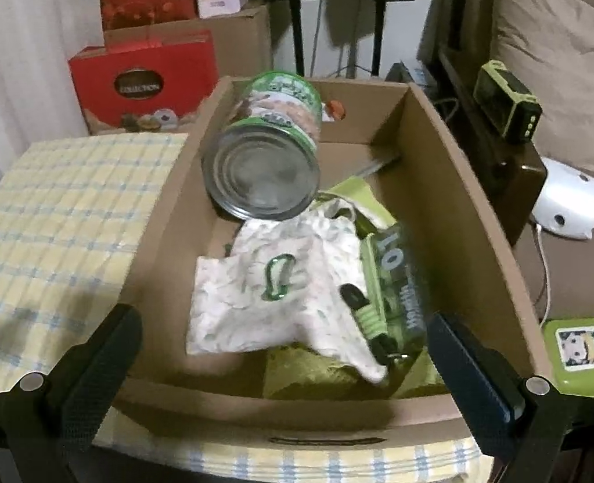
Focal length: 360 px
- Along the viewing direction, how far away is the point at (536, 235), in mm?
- 572 mm
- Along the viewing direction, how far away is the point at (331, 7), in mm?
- 936 mm
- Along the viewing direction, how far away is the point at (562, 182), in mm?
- 534 mm
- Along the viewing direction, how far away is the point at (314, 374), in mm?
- 199 mm
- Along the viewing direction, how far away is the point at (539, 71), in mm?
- 664 mm
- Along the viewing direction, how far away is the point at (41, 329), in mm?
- 254 mm
